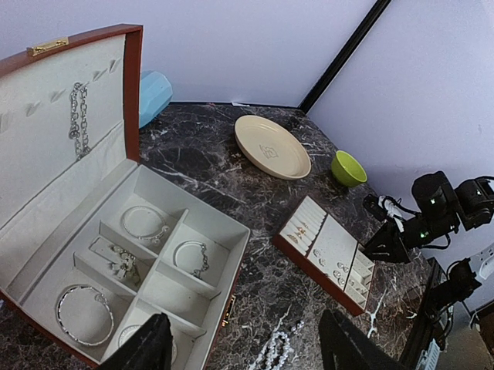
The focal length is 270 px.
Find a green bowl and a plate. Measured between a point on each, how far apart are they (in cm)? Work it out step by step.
Green bowl: pixel (347, 177), depth ≈ 64.1 cm
Plate: pixel (270, 146), depth ≈ 61.7 cm
Gap across the image ≈ 21.6 cm
Depth gap = 64.1 - 61.7 = 2.4 cm
Total distance = √(gap across the image² + depth gap²) = √(21.6² + 2.4²) = 21.7 cm
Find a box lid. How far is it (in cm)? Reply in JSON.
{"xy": [45, 183], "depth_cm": 18.6}
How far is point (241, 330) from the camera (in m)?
0.30
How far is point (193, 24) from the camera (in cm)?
45.1
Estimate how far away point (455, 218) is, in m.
0.36
